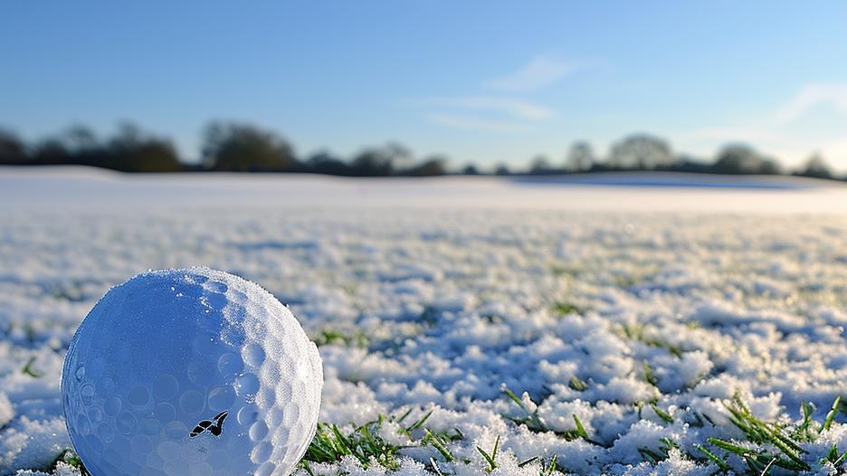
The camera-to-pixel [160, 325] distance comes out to 0.129 metres.
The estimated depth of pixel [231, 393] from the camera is 0.129 metres.
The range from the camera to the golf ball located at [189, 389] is 0.128 metres.
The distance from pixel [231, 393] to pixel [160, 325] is 0.016 metres.
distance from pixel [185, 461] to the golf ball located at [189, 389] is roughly 0.012 metres
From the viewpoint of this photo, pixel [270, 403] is 0.131 metres away.
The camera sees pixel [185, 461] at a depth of 0.128 metres.
